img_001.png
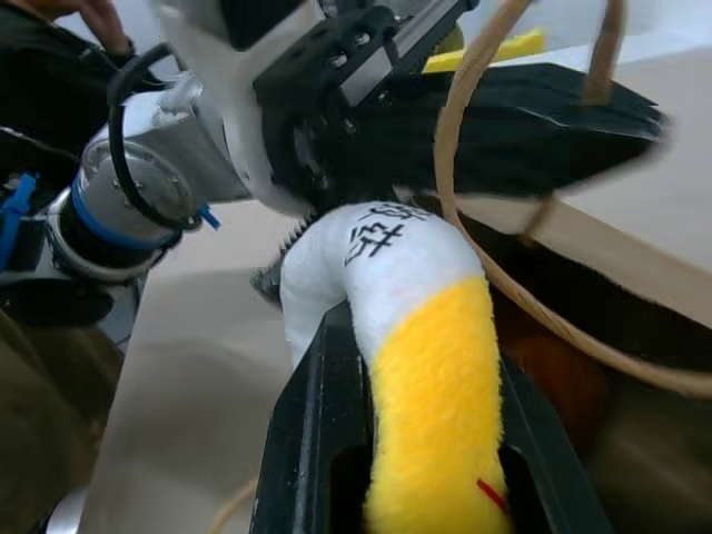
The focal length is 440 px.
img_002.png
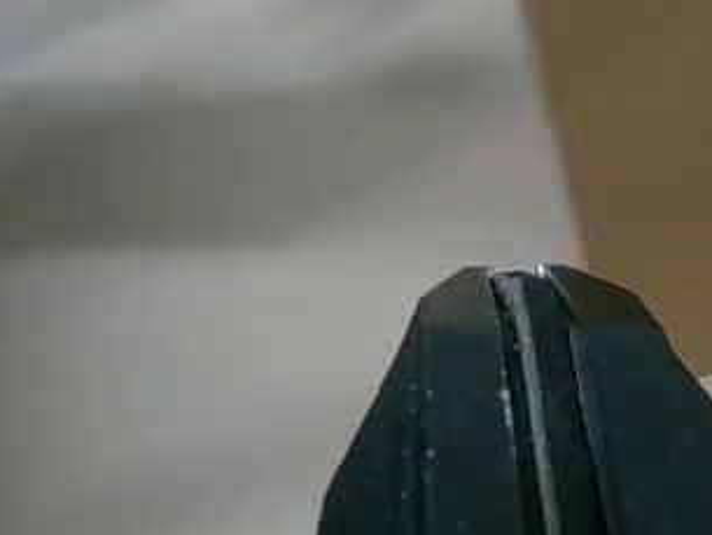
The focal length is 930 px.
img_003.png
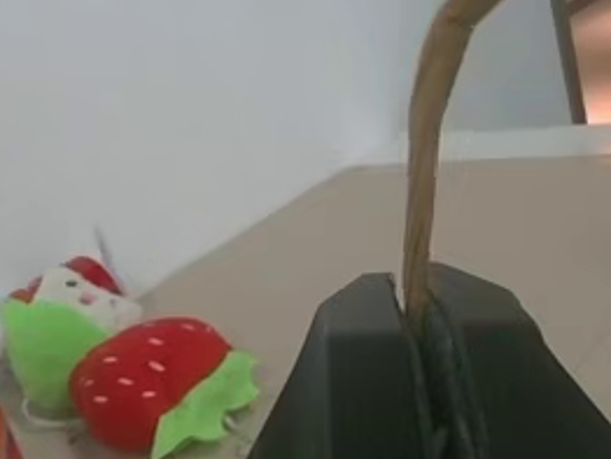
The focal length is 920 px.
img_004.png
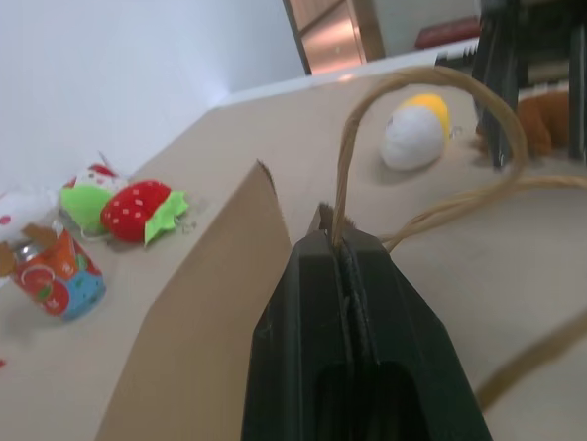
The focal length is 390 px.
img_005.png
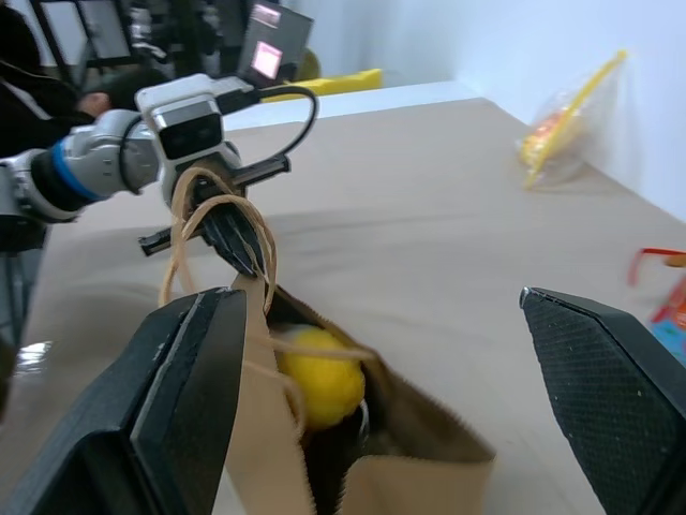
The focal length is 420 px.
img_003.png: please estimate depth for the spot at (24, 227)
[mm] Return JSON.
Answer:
{"result_mm": 630}
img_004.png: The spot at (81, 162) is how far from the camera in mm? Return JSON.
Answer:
{"result_mm": 583}
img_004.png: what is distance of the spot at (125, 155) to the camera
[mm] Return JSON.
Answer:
{"result_mm": 655}
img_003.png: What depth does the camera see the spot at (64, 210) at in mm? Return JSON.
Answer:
{"result_mm": 654}
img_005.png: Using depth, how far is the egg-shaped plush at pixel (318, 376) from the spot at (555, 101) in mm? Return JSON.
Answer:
{"result_mm": 600}
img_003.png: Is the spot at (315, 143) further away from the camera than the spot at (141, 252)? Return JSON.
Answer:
{"result": true}
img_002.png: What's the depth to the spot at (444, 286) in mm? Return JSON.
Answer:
{"result_mm": 83}
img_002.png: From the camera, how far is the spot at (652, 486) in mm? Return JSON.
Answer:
{"result_mm": 61}
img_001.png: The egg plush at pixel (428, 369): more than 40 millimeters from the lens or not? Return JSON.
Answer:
{"result": true}
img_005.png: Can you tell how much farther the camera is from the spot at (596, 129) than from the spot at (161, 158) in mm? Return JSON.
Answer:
{"result_mm": 313}
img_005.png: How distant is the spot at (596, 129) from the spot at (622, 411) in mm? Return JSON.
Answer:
{"result_mm": 647}
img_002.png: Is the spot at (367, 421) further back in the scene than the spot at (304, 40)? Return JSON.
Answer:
{"result": false}
